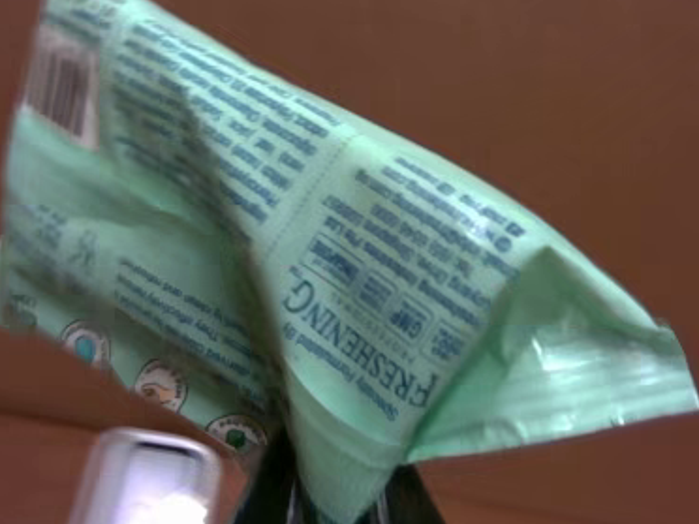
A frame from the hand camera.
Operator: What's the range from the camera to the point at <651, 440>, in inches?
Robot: approximately 23.7 inches
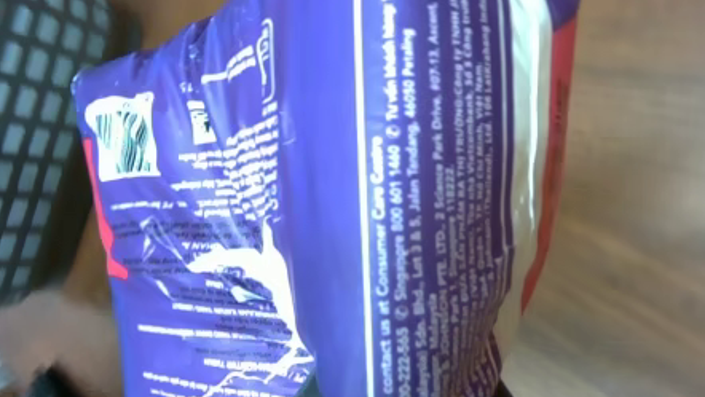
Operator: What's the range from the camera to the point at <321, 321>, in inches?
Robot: approximately 2.7 inches
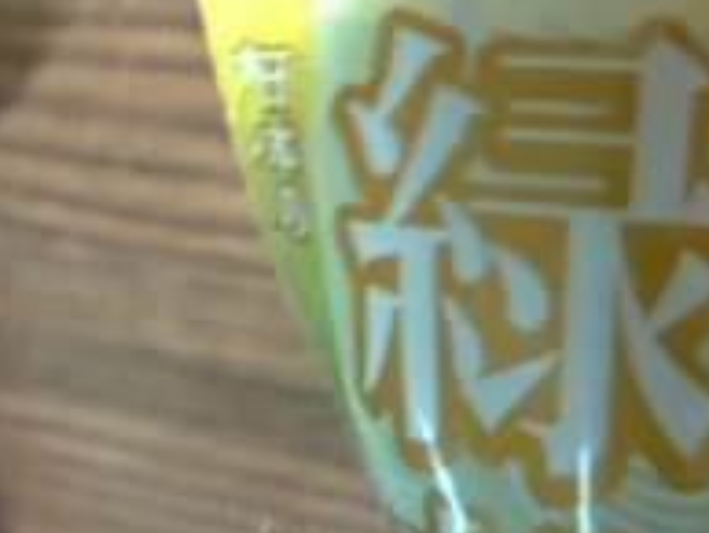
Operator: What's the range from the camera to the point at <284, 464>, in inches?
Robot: approximately 5.9 inches
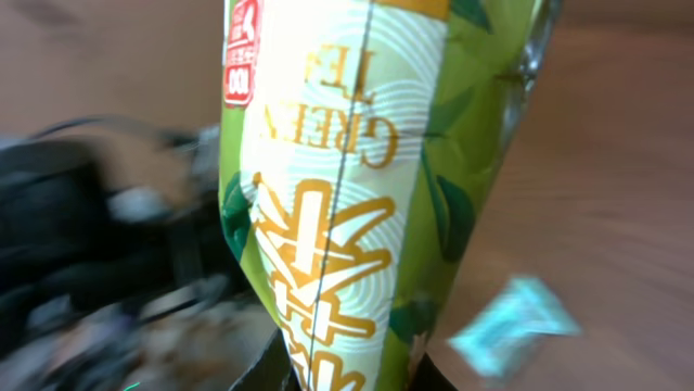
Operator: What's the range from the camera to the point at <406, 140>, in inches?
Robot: approximately 2.5 inches
